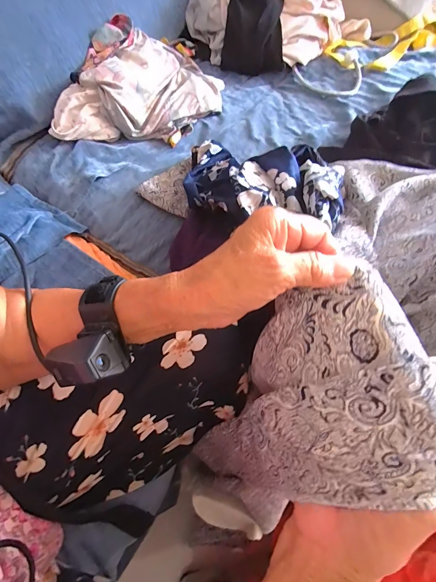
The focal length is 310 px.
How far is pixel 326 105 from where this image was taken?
0.617 metres

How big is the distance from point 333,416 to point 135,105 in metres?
0.543

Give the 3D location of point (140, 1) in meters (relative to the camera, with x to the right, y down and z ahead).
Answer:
(-0.155, -0.577, 0.602)

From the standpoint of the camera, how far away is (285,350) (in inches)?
9.14

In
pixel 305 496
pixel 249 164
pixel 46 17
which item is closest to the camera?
pixel 305 496

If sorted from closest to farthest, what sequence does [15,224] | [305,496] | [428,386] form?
[428,386]
[305,496]
[15,224]

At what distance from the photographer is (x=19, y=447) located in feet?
1.005

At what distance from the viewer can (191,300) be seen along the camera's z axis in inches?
8.12

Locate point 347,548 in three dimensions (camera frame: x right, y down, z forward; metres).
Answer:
(0.075, 0.148, 0.184)

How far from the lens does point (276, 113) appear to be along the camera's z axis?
1.983ft

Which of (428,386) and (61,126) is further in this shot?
(61,126)

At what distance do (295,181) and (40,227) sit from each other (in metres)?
0.373

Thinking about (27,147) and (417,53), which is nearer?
(27,147)

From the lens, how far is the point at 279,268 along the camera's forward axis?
0.626 ft

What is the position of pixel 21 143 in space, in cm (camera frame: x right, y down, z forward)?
(-33.8, -25.4, 51.9)

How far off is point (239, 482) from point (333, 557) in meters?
0.214

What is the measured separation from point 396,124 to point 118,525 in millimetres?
660

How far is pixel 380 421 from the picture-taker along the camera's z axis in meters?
0.190

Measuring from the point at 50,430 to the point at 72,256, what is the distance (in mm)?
228

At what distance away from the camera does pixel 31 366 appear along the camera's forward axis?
28.9cm

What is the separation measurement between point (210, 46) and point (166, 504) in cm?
97.8

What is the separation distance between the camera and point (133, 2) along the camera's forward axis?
590 mm

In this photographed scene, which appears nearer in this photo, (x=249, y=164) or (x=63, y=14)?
(x=249, y=164)
